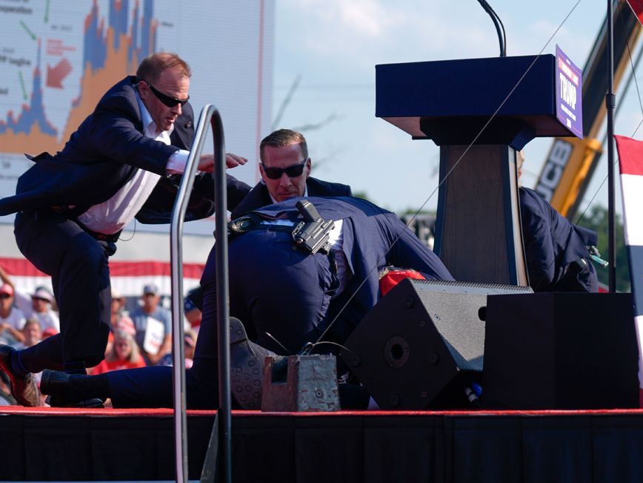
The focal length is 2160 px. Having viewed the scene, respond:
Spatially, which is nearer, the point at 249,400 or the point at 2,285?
the point at 249,400

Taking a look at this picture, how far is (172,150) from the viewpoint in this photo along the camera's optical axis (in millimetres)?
7169

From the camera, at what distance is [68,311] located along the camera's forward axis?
7826mm

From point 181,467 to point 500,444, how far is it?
1021mm

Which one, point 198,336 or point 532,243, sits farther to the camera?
point 532,243

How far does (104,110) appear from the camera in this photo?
7.79 metres

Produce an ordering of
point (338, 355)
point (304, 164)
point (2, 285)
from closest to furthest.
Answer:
point (338, 355) < point (304, 164) < point (2, 285)

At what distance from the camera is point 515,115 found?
25.4ft

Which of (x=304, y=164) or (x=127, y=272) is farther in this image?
(x=127, y=272)

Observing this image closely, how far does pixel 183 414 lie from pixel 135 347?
13.4 metres

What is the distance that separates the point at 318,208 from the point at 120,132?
0.94 metres

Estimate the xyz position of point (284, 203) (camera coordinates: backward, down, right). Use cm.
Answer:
(-707, -12, -12)

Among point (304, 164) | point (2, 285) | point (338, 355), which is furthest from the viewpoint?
point (2, 285)

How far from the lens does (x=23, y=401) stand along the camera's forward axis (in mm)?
8471

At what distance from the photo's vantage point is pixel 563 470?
17.1 ft

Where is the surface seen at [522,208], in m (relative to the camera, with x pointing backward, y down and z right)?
(-9.45, -0.14, 0.88)

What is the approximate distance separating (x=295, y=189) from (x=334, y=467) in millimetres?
2953

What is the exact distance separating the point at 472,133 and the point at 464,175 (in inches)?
7.3

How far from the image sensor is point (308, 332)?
21.7ft

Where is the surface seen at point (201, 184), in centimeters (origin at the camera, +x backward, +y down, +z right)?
(-853, -23, -47)

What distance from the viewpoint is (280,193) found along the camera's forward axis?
8.19 meters

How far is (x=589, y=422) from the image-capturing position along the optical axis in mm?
5229

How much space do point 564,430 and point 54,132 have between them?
68.2 ft
